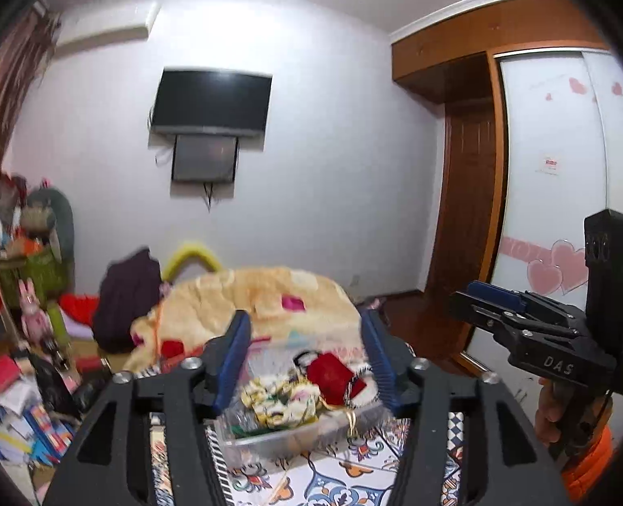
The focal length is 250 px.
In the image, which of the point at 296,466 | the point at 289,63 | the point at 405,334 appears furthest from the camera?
the point at 405,334

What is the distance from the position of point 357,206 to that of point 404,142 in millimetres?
778

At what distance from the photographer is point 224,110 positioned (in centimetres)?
128.7

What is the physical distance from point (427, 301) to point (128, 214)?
2.756 metres

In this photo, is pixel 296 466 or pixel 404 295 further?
pixel 404 295

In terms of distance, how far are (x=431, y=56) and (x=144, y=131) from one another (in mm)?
2128

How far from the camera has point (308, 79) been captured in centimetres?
149.7

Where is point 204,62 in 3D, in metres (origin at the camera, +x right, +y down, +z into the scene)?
(-0.703, -1.267, 1.180)

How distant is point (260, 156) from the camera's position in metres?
1.530

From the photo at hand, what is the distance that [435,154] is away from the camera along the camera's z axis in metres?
2.170

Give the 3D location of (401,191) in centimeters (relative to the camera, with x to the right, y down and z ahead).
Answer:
(80.3, -54.6, 208.3)

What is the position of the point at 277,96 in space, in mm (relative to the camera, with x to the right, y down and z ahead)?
(-227, -1073, 1454)

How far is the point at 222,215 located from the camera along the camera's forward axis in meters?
1.534

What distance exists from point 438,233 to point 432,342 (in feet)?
3.738

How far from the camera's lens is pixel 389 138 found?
6.226ft

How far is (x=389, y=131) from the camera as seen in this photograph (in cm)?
187.7

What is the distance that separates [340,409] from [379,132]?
6.735ft

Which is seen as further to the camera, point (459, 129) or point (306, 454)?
point (459, 129)

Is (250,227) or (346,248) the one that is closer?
(250,227)

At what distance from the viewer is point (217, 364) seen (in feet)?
0.272

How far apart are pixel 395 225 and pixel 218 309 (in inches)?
70.37

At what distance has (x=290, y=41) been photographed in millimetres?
1351

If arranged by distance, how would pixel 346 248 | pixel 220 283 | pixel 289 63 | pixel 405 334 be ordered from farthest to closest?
pixel 346 248 → pixel 405 334 → pixel 289 63 → pixel 220 283
